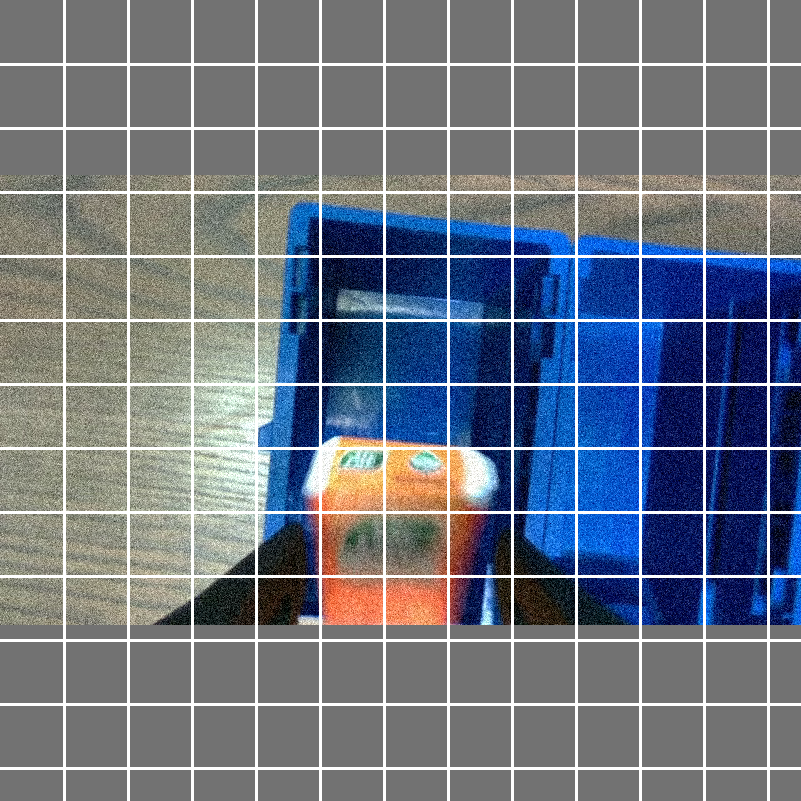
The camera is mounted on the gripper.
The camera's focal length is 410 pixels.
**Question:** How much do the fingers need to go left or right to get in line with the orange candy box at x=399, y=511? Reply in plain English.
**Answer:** The lateral offset of the orange candy box at x=399, y=511 from the gripper fingertips is 2 mm to the right.

